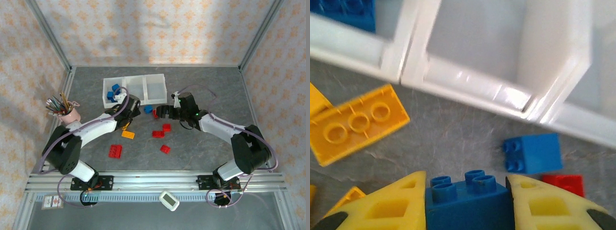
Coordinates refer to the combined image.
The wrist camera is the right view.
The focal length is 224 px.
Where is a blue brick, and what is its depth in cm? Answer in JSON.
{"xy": [468, 213], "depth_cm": 7.6}
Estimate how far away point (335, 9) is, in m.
0.172
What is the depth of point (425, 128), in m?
0.195
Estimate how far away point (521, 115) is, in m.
0.196
